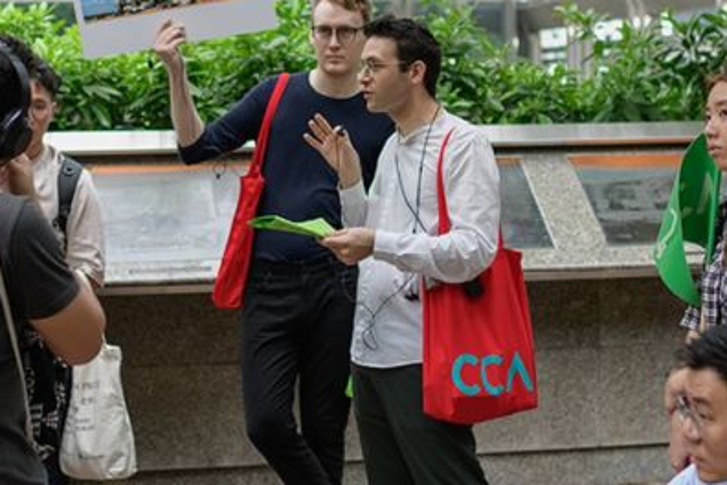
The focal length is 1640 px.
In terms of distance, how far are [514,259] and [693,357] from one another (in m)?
1.75

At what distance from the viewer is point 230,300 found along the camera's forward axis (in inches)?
232

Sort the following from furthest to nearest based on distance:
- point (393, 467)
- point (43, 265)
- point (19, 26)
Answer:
point (19, 26) → point (393, 467) → point (43, 265)

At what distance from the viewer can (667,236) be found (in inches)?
186

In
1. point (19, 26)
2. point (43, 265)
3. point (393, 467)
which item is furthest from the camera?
point (19, 26)

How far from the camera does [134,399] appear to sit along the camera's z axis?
7.29 metres

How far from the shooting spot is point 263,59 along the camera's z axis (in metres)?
8.50

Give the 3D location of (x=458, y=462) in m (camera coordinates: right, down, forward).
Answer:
(0.29, 0.66, 4.99)

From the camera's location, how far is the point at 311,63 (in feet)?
27.9

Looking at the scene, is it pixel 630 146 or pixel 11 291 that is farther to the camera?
pixel 630 146

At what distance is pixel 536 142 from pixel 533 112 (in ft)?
3.44

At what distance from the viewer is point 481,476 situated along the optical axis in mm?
5069

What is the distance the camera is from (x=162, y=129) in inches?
330

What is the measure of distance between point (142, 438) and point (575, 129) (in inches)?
103

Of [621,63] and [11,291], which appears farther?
[621,63]

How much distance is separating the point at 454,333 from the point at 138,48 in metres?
1.89

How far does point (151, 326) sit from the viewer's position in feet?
23.9

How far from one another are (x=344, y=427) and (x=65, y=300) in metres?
2.97

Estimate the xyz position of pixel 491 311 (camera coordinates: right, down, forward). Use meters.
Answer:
(0.38, 0.21, 4.92)

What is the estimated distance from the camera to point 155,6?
6.01m

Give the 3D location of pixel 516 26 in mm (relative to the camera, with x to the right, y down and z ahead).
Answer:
(1855, -2611, 19784)

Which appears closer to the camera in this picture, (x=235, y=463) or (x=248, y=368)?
(x=248, y=368)

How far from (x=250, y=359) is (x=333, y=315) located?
34cm
